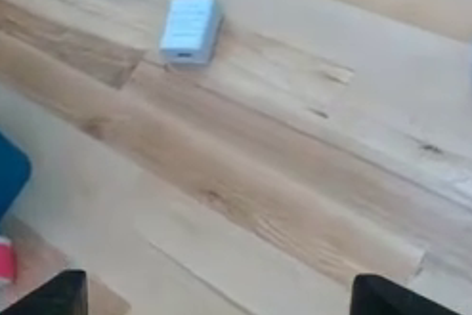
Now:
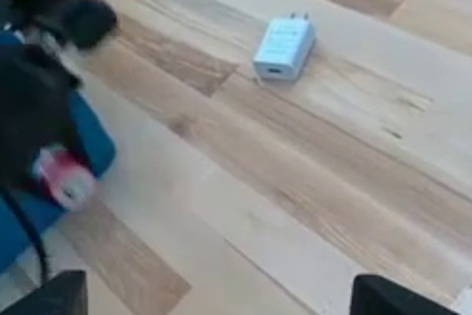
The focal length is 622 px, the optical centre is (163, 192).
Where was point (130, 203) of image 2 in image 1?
[53, 219]
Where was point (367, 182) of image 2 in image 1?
[298, 170]
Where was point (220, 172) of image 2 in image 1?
[143, 175]
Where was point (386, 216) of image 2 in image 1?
[322, 206]
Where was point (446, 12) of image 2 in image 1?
out of view
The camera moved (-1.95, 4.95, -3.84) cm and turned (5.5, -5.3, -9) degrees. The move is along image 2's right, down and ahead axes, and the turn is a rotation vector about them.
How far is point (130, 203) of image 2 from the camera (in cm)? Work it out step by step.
In image 1: (53, 219)
Lens distortion: small
Corrected for the turn = (53, 219) rotated by (-5.5, 5.3, 9) degrees = (103, 265)
Disparity in y = 265 - 203 = 62 px
Pixels from centre = 265 - 192 = 73 px
Depth = (focal length * move down - pixels from centre * move ahead) / disparity = (622 * 4.95 - 73 * (-3.84)) / 62 = (3078.9 - (-280.32)) / 62 = 3359.22 / 62 = 54.2 cm
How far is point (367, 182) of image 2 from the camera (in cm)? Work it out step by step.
In image 1: (298, 170)
Lens distortion: small
Corrected for the turn = (298, 170) rotated by (-5.5, 5.3, 9) degrees = (357, 256)
Disparity in y = 256 - 182 = 74 px
Pixels from centre = 256 - 192 = 64 px
Depth = (focal length * move down - pixels from centre * move ahead) / disparity = (622 * 4.95 - 64 * (-3.84)) / 74 = (3078.9 - (-245.76)) / 74 = 3324.66 / 74 = 44.9 cm
